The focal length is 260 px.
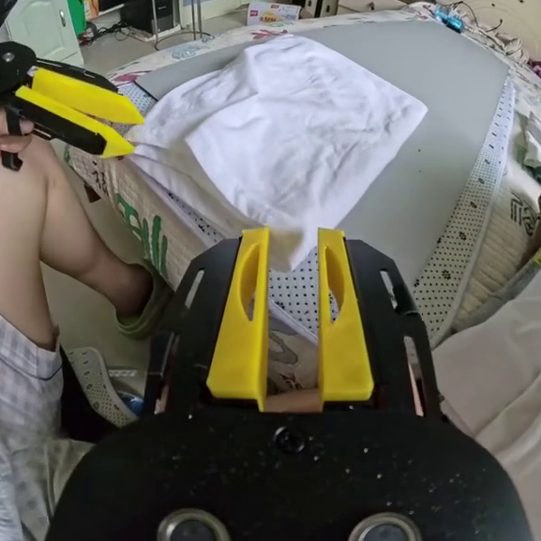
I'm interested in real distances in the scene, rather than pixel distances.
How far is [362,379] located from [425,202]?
282mm

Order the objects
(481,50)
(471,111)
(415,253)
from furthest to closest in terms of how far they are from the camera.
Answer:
1. (481,50)
2. (471,111)
3. (415,253)

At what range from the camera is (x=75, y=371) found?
403 mm

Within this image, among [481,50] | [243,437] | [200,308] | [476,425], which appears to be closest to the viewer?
[243,437]

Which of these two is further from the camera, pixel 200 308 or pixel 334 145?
pixel 334 145

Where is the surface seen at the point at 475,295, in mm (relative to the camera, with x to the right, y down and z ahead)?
(229, 36, 243)

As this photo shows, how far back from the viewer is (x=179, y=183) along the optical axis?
245 millimetres

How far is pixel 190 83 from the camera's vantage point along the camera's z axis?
0.946 feet

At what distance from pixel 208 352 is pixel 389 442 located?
0.166 feet

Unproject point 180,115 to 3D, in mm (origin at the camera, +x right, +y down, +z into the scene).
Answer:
(-109, -174, 264)

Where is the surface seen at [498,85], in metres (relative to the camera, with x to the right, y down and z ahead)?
(0.747, -0.587, 0.516)

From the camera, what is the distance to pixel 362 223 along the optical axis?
248 mm

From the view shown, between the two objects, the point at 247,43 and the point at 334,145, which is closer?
the point at 334,145

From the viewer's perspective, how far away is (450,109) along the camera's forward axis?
0.373 metres

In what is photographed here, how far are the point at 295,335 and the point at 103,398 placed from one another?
382mm

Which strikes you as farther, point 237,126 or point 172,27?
point 172,27

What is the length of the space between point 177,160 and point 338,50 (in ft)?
1.509

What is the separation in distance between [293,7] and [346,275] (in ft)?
7.736

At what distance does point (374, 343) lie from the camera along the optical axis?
2.74 inches

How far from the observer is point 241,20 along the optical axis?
1.575m

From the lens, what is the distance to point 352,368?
6.5 centimetres

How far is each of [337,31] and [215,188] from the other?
2.052ft

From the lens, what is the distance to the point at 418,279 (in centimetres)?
23.5
